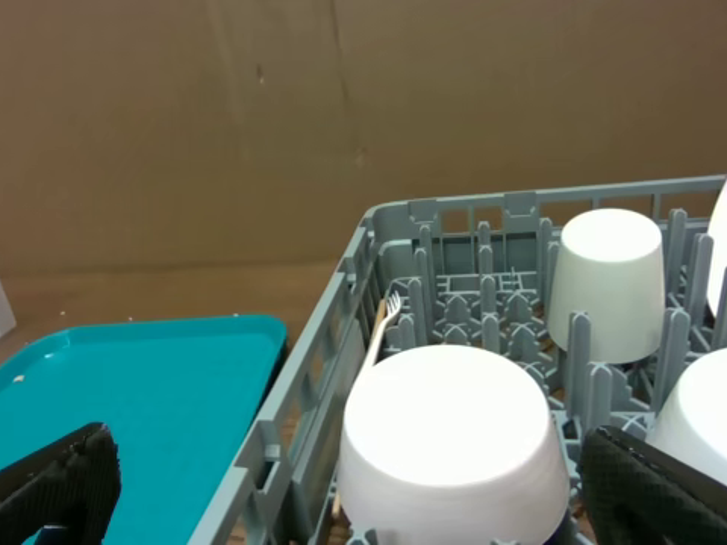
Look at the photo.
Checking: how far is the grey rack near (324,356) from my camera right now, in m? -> Roughly 0.325 m from the viewpoint.
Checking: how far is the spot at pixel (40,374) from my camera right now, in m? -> Roughly 0.494 m from the viewpoint.
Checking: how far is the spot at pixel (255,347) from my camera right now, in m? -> Roughly 0.485 m from the viewpoint.
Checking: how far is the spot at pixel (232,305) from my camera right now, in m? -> Roughly 0.583 m from the viewpoint.
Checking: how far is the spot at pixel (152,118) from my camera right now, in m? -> Roughly 0.621 m from the viewpoint.
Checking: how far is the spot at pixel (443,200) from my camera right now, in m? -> Roughly 0.493 m from the viewpoint.
